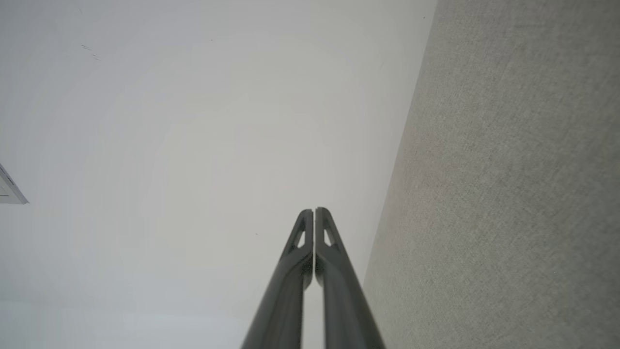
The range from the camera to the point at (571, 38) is 12.1 cm.
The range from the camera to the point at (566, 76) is 12.4 cm.
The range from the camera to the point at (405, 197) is 34.1 cm.
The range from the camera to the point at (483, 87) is 19.1 cm.
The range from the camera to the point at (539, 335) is 13.7 cm.
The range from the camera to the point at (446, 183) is 23.8 cm.
